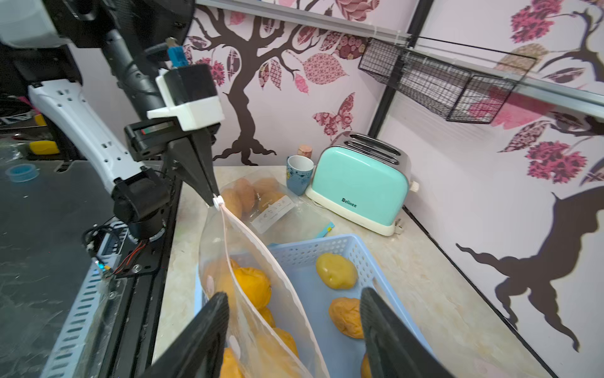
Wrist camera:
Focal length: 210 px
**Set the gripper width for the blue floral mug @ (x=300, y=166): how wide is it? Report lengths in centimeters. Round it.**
7 cm.

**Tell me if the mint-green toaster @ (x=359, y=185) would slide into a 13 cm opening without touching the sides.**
No.

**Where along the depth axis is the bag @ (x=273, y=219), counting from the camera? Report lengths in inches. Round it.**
21 in.

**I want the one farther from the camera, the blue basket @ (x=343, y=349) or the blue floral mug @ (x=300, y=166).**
The blue floral mug.

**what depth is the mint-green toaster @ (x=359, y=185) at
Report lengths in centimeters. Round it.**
57 cm.

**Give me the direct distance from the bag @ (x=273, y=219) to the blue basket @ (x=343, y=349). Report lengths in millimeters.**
280 mm.

